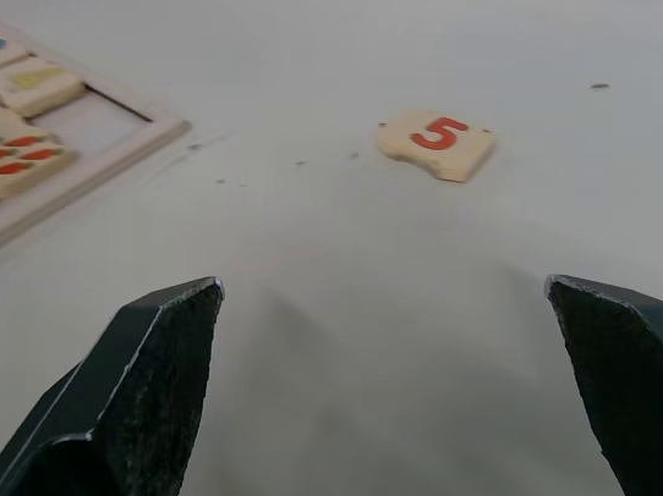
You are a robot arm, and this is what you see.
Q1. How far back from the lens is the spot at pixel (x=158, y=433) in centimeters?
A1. Approximately 6.8 cm.

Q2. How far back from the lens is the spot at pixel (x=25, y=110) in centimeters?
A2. Approximately 18.1 cm.

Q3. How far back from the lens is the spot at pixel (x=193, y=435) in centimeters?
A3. Approximately 8.1 cm.

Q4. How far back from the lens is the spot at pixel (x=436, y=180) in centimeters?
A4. Approximately 15.7 cm.

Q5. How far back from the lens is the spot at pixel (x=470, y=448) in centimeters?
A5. Approximately 9.5 cm.

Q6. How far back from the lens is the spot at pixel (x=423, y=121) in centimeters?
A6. Approximately 17.4 cm.

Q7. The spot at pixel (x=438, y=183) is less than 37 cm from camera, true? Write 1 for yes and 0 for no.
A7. 1

